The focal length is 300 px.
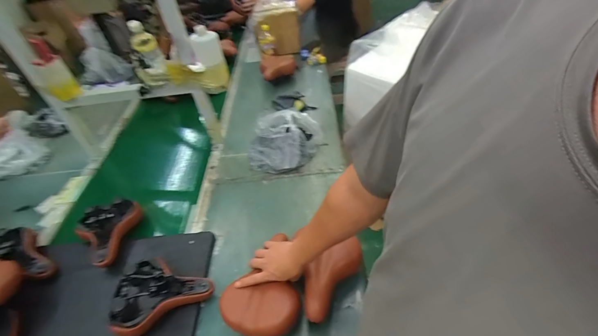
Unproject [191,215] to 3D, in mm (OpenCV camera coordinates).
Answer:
(-367, 162, 1031)

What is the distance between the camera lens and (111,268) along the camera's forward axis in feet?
3.03

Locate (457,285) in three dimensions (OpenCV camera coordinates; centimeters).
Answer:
(10.5, 7.8, 20.1)

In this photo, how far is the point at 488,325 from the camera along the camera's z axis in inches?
6.86

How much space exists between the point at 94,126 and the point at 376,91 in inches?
57.67

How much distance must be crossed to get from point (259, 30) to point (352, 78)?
65.6cm

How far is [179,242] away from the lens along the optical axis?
938 mm

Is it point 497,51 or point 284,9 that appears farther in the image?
point 284,9

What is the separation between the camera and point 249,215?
1.01 m

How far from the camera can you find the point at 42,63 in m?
1.06

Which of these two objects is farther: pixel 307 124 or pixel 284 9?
pixel 284 9

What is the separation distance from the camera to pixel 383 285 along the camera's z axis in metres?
0.30

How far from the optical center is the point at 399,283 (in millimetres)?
270

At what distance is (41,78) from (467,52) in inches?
54.04

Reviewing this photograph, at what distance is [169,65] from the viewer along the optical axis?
1059mm

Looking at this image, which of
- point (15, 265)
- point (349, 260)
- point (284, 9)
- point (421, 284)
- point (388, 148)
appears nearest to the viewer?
point (421, 284)

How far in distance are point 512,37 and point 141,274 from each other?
2.993ft

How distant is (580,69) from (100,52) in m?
2.36

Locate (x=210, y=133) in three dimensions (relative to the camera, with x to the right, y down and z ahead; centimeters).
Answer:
(-37.4, -14.7, 128.7)

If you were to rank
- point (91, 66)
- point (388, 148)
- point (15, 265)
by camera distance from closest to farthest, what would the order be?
point (388, 148)
point (15, 265)
point (91, 66)

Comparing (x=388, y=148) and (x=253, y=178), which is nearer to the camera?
(x=388, y=148)

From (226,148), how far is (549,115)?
1.26 m

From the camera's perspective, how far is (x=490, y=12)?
230 mm
